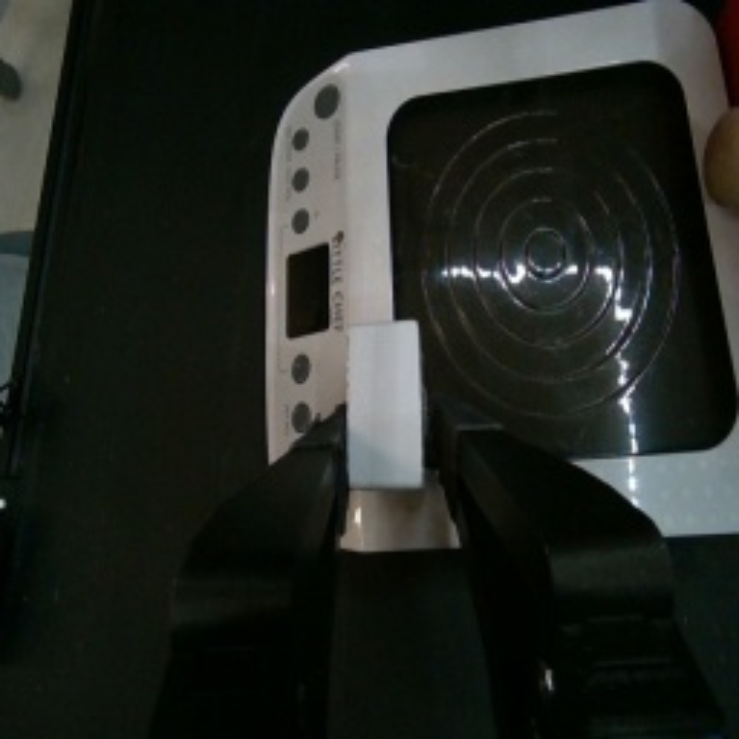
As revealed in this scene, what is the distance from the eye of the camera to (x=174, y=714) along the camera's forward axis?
0.212 ft

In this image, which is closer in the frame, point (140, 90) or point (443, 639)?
point (443, 639)

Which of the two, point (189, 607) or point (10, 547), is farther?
point (10, 547)

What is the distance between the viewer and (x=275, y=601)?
7.0 centimetres

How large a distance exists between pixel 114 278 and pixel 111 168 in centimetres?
4.4

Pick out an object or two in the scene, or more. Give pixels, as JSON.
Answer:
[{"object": "stove", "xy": [310, 203]}]

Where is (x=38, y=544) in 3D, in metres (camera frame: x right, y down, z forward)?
(-0.140, 0.056, 0.189)

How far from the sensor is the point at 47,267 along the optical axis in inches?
8.41

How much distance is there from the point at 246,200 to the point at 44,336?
10.5 cm

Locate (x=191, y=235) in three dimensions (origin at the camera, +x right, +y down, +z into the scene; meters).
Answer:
(-0.082, -0.045, 0.206)

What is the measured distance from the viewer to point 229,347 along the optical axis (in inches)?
7.63

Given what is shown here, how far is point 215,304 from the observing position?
19.8 centimetres

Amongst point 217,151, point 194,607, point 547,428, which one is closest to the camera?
point 194,607

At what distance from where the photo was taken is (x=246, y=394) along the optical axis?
189 mm

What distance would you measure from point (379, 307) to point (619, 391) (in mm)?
86

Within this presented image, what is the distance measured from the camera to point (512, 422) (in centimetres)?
15.8

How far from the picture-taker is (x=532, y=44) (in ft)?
0.572

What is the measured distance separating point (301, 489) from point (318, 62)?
17.5 cm
